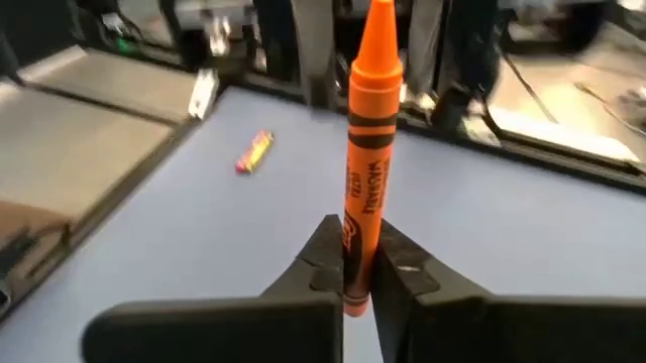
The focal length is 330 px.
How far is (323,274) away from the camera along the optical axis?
67 millimetres

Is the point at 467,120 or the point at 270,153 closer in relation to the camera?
the point at 270,153

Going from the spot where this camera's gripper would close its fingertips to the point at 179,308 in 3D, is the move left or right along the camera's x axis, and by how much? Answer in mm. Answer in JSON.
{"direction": "left", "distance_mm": 26}

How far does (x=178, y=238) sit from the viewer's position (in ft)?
1.008

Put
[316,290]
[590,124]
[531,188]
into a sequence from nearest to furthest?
[316,290] → [531,188] → [590,124]

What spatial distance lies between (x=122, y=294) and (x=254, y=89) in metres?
0.372

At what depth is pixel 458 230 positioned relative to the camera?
1.254ft

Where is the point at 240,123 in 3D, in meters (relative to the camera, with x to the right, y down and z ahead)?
(-0.115, -0.079, 0.466)

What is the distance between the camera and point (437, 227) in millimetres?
380

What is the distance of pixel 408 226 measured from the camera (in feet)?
1.225

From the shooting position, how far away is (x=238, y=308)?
0.034 metres

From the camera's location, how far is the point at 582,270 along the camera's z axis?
369mm

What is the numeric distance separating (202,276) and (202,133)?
0.706 ft

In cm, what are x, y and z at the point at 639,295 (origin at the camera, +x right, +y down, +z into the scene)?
(34.6, 12.8, 35.4)

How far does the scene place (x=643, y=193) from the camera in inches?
20.07

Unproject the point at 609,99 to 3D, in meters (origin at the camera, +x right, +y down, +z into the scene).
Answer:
(2.872, -0.793, 3.238)

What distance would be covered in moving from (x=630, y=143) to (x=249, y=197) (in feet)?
11.213

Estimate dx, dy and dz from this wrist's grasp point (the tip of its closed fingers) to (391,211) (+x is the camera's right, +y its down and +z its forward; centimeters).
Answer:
(7.1, 2.0, 27.8)

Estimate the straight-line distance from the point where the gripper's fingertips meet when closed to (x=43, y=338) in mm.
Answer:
254

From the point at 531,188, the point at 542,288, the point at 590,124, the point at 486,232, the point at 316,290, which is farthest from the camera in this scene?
the point at 590,124

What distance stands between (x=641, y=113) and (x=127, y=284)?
14.058 feet

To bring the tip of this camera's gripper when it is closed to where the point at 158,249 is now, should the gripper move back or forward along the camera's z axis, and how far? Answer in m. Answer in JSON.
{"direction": "forward", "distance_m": 0.185}

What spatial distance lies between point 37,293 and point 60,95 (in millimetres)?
2130

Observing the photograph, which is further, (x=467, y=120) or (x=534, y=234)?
(x=467, y=120)

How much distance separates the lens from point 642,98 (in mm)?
3146

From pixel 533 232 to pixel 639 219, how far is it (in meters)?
0.200

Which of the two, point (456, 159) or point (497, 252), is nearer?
point (497, 252)
